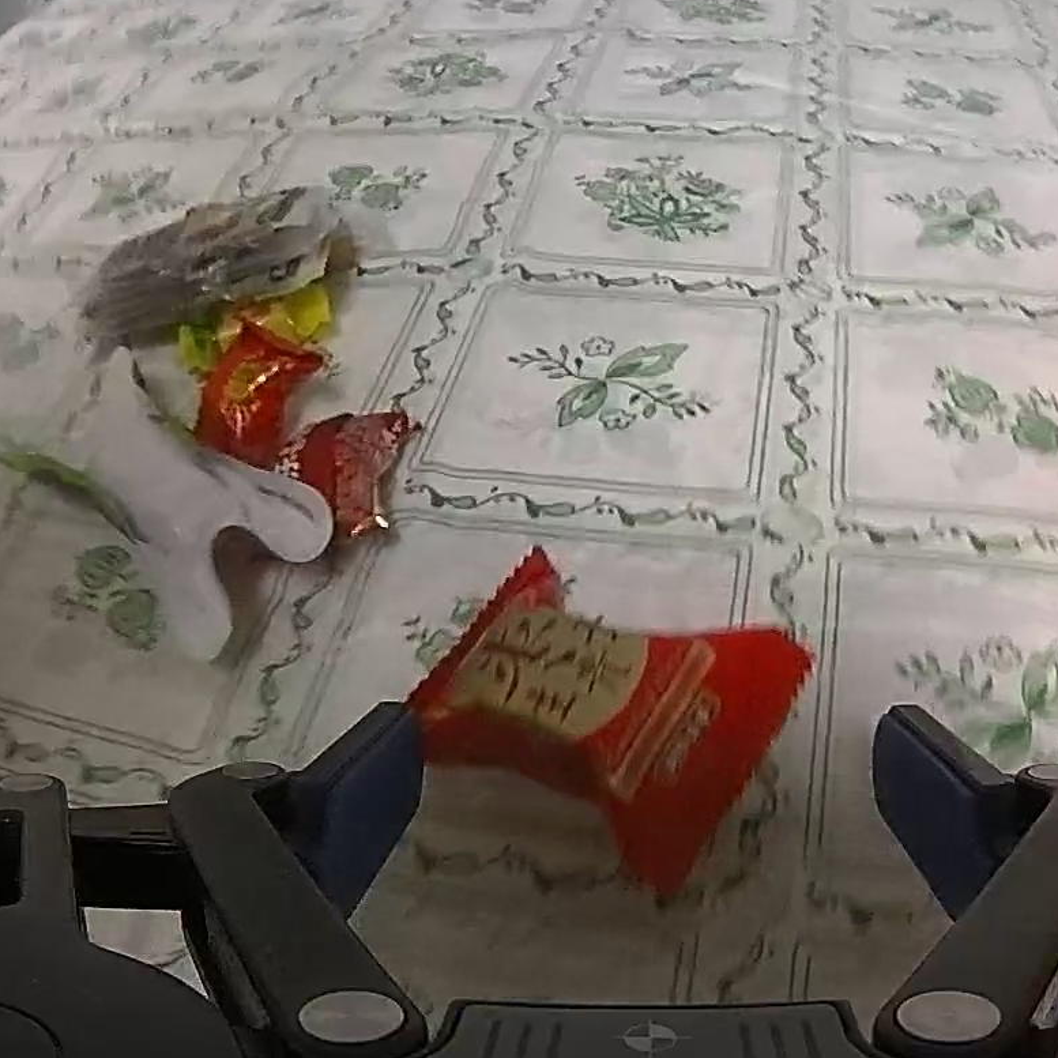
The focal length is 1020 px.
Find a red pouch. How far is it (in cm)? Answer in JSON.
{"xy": [654, 726], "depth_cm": 15.9}
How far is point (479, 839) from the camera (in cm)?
17.7
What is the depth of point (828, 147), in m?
0.337
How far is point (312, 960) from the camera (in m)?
0.062
